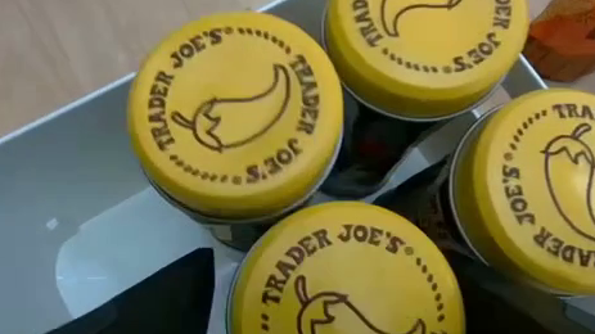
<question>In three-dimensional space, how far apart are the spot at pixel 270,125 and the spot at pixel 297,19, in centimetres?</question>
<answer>approximately 6.9 centimetres</answer>
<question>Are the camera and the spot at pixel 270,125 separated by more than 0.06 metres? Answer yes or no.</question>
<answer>yes</answer>
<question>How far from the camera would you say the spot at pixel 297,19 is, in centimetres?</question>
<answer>approximately 14.6 centimetres</answer>
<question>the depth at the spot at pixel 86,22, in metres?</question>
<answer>approximately 0.218 metres</answer>
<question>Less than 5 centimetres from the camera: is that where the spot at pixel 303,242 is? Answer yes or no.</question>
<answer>no</answer>
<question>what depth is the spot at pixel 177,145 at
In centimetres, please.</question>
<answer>approximately 8.8 centimetres</answer>
